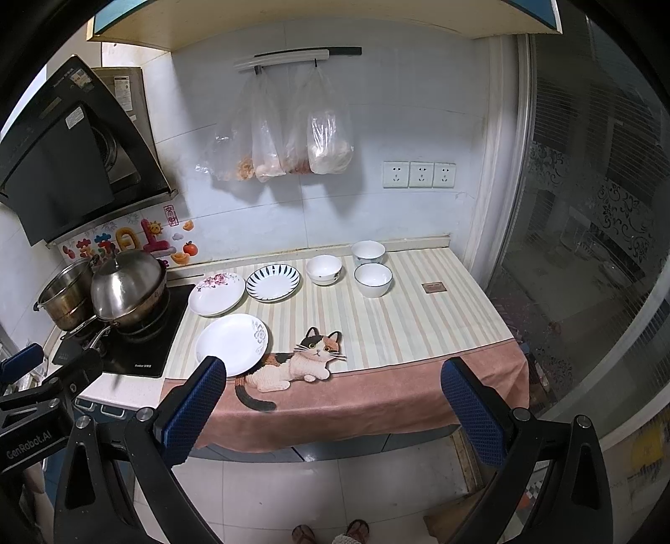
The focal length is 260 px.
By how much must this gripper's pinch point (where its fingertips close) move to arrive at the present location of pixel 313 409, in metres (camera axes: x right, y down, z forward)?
(-0.045, 0.233, 0.384)

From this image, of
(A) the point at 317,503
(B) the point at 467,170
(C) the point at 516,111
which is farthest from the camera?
(A) the point at 317,503

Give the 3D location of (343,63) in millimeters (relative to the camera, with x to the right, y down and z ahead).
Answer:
(25, -602, 518)

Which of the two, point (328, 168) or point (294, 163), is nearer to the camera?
point (328, 168)

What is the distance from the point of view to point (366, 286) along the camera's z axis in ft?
2.396

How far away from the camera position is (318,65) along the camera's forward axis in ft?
1.683

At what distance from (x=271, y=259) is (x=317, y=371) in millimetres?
481

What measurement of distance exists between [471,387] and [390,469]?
4.036ft

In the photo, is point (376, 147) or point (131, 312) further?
point (376, 147)

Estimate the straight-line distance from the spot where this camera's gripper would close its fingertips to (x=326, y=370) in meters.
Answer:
0.487

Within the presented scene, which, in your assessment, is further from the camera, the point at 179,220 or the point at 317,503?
the point at 317,503

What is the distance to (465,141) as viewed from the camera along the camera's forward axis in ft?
2.273

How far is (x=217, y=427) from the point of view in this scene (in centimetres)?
52.5

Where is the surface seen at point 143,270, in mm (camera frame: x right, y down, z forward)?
(-570, -41, 622)

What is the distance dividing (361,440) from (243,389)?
0.502m

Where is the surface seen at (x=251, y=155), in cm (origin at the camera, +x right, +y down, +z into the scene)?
(-22.5, -35.1, 61.9)

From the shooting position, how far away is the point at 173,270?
0.886 meters

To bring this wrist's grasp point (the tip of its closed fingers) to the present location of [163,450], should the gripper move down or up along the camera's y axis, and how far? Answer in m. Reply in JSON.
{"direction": "down", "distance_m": 0.017}

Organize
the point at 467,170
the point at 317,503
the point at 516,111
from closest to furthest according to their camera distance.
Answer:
the point at 516,111, the point at 467,170, the point at 317,503

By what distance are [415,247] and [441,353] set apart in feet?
1.549

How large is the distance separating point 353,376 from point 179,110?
0.876 meters

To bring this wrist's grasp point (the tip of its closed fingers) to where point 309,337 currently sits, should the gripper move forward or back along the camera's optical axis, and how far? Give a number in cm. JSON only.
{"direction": "forward", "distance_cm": 54.0}

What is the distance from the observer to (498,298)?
0.865 metres

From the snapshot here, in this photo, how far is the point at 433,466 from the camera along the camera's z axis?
0.954 metres

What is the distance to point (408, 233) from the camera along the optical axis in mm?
921

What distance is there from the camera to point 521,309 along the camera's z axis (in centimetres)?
75.0

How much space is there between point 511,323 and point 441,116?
0.769 m
